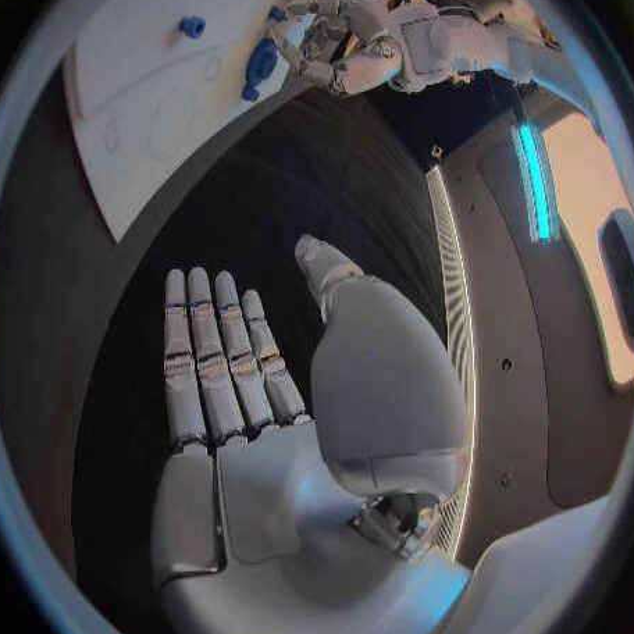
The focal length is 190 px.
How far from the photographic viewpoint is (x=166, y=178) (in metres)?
0.149

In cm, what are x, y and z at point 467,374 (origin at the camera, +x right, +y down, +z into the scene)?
(128.7, 39.8, 127.3)

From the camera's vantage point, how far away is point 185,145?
0.149 metres

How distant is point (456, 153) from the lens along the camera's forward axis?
1.859 metres

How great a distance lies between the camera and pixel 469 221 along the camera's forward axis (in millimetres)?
1610

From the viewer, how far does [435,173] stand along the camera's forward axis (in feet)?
7.297

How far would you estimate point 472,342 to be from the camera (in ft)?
4.440

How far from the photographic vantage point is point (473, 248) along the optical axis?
1.524 metres

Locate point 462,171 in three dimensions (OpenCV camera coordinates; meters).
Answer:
(1.933, -1.525, 1.751)

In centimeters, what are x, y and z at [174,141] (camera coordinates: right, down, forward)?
(-14.8, -14.6, 12.6)

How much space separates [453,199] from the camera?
1.857 meters

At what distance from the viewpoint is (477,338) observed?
4.316ft
